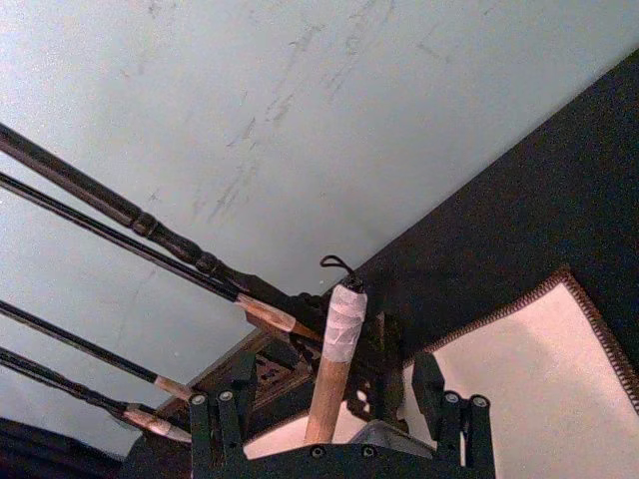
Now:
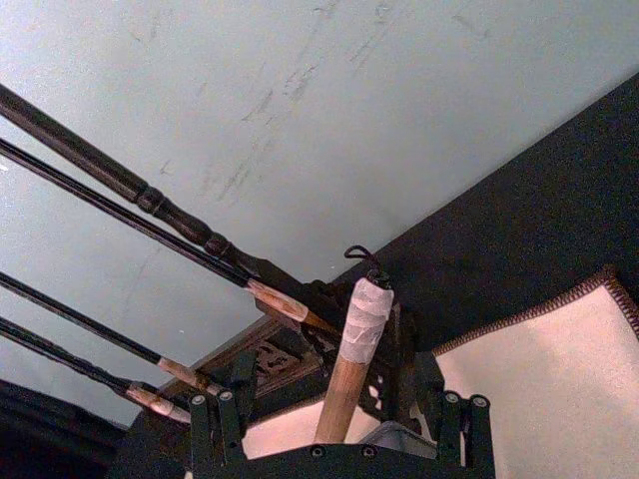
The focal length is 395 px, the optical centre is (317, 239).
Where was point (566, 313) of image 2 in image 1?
[532, 310]
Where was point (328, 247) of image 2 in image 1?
[316, 263]
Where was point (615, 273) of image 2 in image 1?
[571, 272]
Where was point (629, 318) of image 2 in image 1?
[585, 311]
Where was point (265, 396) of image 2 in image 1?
[260, 409]
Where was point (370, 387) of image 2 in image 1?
[358, 392]
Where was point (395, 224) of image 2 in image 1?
[378, 237]
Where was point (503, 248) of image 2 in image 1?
[476, 255]
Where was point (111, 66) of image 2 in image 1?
[101, 101]
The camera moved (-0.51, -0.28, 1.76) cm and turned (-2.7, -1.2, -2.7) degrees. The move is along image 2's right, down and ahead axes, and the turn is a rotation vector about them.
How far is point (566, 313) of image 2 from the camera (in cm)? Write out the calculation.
Same point in image 1: (532, 310)
Lens distortion: small
Corrected for the turn = (532, 310) rotated by (2.7, 1.2, 2.7) degrees = (538, 302)
Shift in x = 538 - 566 = -28 px
Pixels from centre = 538 - 317 = 221 px
Depth = (focal length · move right - pixels from centre · move ahead) / shift = (395 · (-0.51) - 221 · 1.76) / (-28) = (-201.45 - 388.96) / (-28) = -590.41 / (-28) = 21.1 cm
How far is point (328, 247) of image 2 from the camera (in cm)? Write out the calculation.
Same point in image 1: (316, 263)
Lens distortion: small
Corrected for the turn = (316, 263) rotated by (2.7, 1.2, 2.7) degrees = (324, 244)
Shift in x = 324 - 328 = -4 px, too small to triangulate
Depth ≈ 42.8 cm
